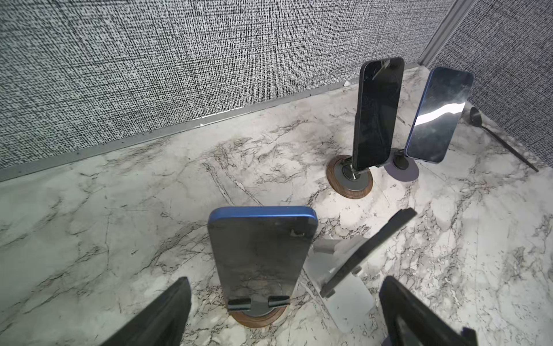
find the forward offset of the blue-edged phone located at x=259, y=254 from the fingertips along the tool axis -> Estimated 0.045 metres.
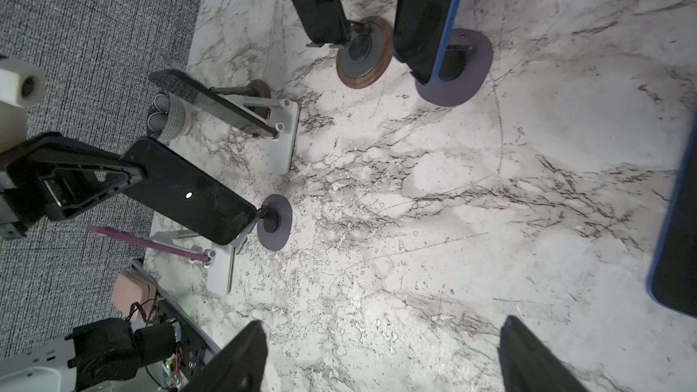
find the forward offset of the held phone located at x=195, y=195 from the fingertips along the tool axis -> Estimated 0.221 metres.
